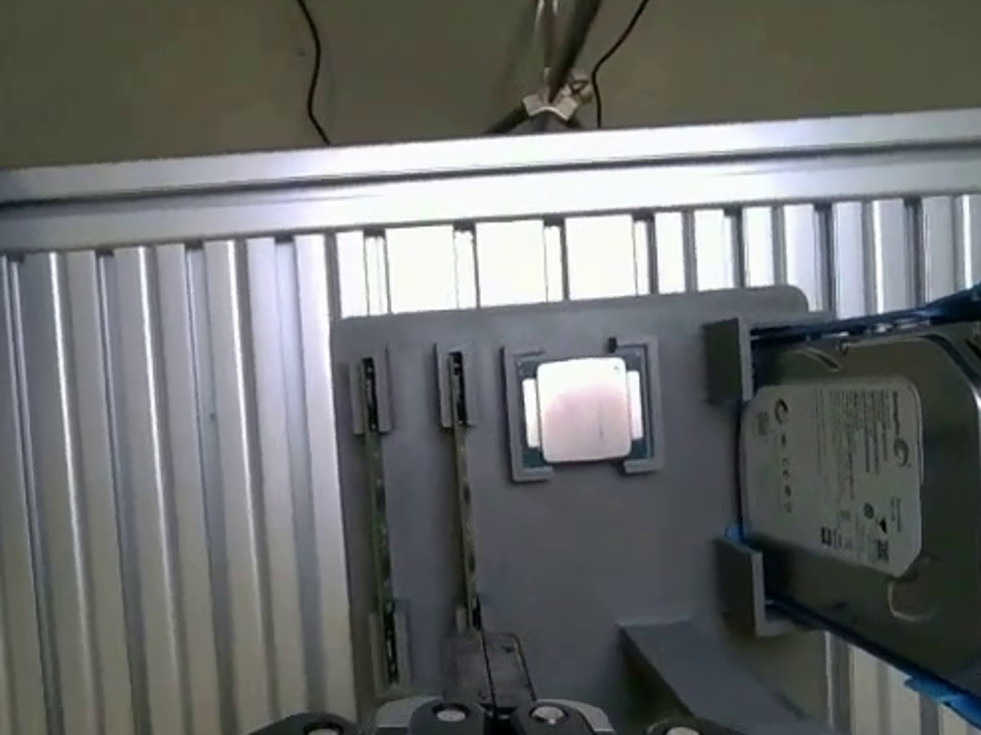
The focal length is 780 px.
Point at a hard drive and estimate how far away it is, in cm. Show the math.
Pixel: (896, 499)
Opposite edges: (893, 661), (897, 321)
Apparent size = √((897 − 893)² + (661 − 321)²) = 340 px
Real size ≈ 10.3 cm
Depth = focal length × real size / apparent size = 780 × 10.3 / 340 = 23.6 cm
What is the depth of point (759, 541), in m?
0.321
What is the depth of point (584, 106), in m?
0.831
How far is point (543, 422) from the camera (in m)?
0.326
